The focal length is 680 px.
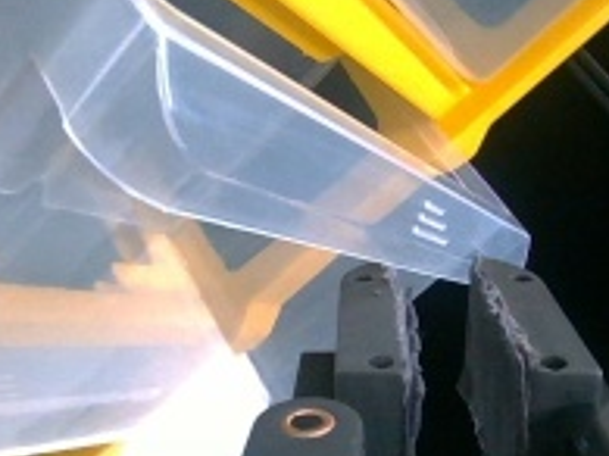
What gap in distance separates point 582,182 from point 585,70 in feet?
0.820

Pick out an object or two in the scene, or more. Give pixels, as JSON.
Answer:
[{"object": "clear plastic drawer", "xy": [104, 213]}]

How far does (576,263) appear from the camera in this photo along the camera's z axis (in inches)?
54.73

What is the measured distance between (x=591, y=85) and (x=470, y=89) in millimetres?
1416

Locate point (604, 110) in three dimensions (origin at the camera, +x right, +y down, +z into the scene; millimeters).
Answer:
(645, -252, 1413)

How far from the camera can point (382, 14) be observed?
0.130m

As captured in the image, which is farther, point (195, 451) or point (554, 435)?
point (195, 451)

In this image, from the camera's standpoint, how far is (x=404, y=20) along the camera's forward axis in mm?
137

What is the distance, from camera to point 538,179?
1.462 m

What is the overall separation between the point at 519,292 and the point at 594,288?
4.589 ft

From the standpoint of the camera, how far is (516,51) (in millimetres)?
162

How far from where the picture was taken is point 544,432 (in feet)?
0.242

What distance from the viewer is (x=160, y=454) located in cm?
31.1

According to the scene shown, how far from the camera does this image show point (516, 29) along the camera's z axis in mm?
161

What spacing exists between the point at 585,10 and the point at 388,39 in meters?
0.055

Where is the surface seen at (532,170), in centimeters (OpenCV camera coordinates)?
(50.8, -12.8, 147.3)
